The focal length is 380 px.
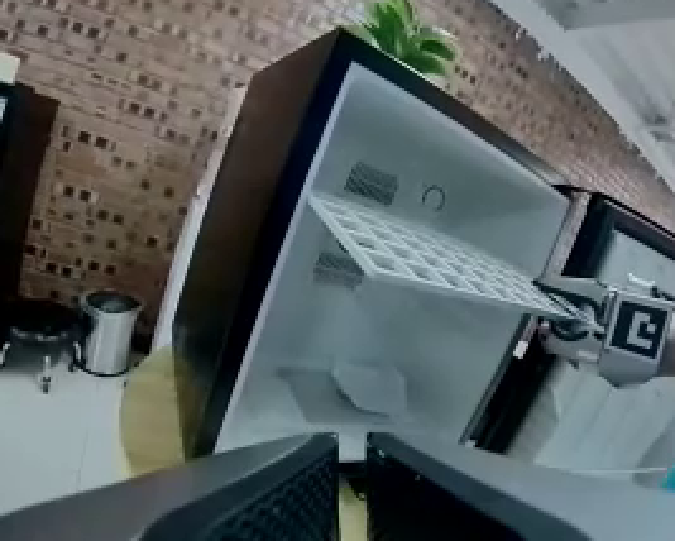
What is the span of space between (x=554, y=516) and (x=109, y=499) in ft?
0.281

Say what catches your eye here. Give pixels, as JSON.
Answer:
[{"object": "shelf", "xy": [433, 251]}]

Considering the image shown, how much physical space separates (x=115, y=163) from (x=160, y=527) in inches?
74.53

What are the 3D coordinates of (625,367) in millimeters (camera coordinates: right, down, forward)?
(318, 112, 354)

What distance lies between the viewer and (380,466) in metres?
0.097

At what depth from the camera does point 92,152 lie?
1523 mm

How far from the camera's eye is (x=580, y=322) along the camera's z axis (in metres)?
0.369

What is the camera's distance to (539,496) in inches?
2.62

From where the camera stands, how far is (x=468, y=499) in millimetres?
69

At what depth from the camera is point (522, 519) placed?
0.060 meters

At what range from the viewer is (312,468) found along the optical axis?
0.090 m

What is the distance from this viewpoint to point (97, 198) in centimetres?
159.4

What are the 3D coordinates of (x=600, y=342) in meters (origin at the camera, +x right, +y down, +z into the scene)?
(0.289, 0.083, 0.366)
